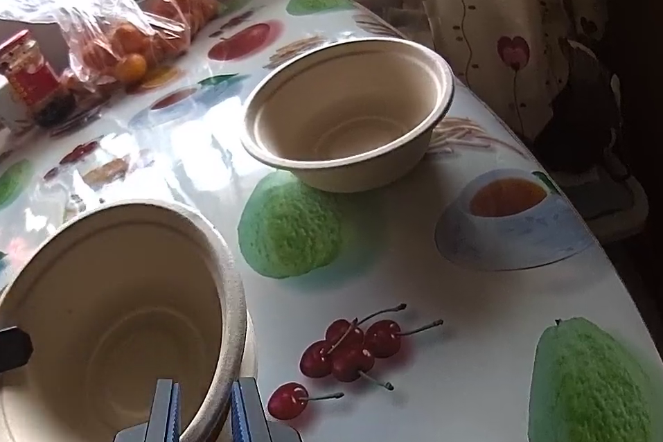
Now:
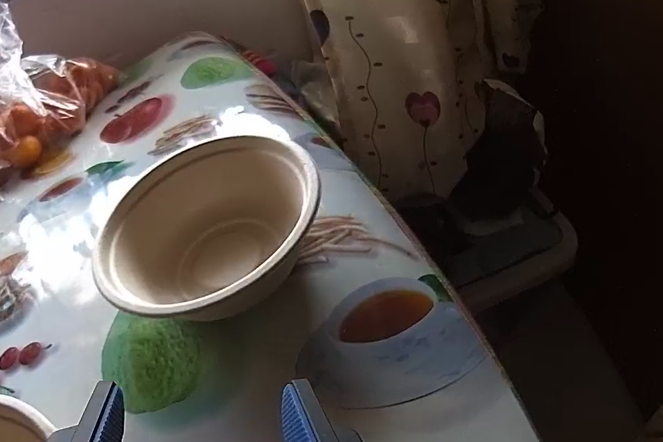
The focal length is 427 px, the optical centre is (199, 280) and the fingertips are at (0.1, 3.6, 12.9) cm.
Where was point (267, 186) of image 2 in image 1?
[398, 85]
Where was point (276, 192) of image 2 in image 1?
[406, 90]
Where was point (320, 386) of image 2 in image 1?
[458, 253]
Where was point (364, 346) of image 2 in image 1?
[493, 219]
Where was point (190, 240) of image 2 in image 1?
[322, 131]
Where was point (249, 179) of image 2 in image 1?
[379, 79]
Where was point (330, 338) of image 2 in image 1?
[463, 211]
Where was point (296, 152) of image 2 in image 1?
[428, 54]
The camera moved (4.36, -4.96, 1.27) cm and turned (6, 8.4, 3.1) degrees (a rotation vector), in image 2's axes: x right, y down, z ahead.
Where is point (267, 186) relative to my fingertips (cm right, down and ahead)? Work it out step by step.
In image 1: (398, 85)
Lens distortion: too large to triangulate
Estimated depth ~ 24.7 cm
Right of the camera ~ 4.1 cm
Down from the camera ~ -5.6 cm
Offset = (right, down, depth) - fingertips = (4.1, -5.6, 24.7) - (0.1, 3.6, 12.9) = (4.0, -9.2, 11.8) cm
Would the fingertips close on that exact spot? no
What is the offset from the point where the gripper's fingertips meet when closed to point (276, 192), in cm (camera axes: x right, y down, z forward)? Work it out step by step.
In image 1: (406, 90)
Lens distortion: too large to triangulate
Estimated depth ~ 24.2 cm
Right of the camera ~ 4.5 cm
Down from the camera ~ -5.1 cm
Offset = (right, down, depth) - fingertips = (4.5, -5.1, 24.2) - (0.1, 3.6, 12.9) = (4.4, -8.7, 11.3) cm
Would the fingertips close on that exact spot? no
